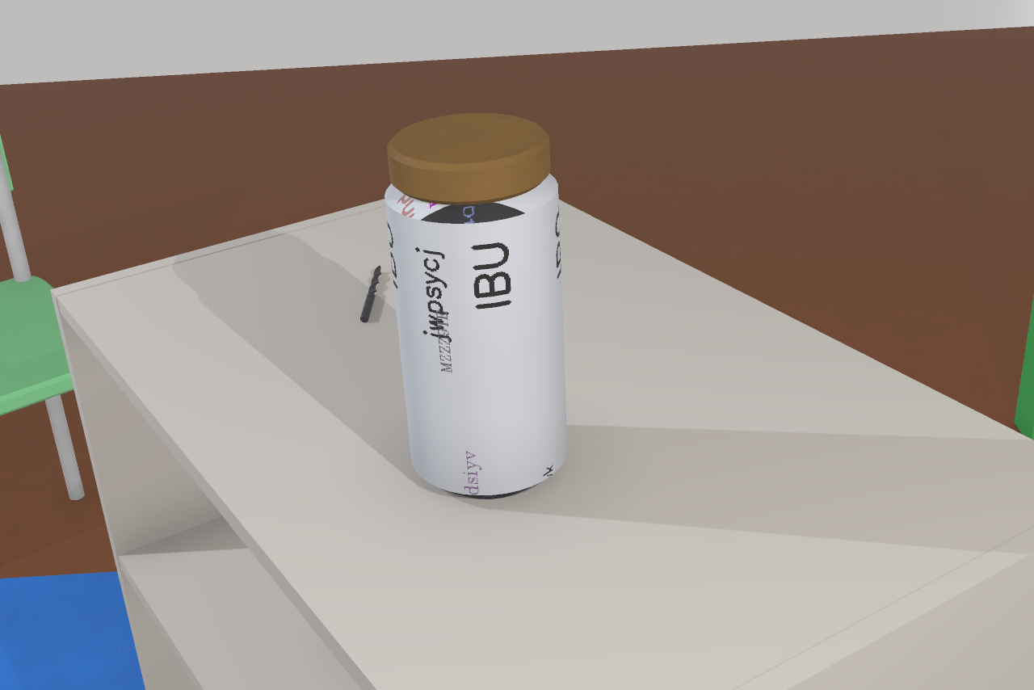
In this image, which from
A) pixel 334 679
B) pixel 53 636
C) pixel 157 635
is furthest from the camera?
pixel 53 636

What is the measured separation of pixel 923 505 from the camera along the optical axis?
0.491 meters

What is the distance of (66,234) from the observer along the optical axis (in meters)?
3.675

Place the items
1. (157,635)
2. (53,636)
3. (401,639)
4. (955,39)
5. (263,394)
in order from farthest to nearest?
(955,39)
(53,636)
(157,635)
(263,394)
(401,639)

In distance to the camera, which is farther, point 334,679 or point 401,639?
point 334,679

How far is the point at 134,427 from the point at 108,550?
1717mm

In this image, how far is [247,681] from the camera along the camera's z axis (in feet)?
2.199

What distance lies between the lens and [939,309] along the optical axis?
9.924 ft

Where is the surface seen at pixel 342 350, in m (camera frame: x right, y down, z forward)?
(-0.083, 0.002, 0.622)

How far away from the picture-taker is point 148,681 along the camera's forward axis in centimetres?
81.7

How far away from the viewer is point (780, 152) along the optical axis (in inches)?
156.89

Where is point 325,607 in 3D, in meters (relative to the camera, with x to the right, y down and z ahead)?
(-0.066, 0.091, 0.455)

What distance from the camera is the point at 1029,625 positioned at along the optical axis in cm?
48.1

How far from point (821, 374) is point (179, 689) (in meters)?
0.477

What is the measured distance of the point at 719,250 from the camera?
3.369 meters

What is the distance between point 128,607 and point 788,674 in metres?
0.498

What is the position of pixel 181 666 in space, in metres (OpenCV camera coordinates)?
(-0.212, 0.203, 0.826)

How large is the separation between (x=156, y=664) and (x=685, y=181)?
3151 millimetres

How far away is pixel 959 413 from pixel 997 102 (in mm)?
4089

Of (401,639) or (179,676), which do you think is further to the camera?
(179,676)

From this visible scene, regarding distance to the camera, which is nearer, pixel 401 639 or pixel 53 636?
pixel 401 639

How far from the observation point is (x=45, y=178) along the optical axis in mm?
4087

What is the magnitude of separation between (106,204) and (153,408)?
3482 mm
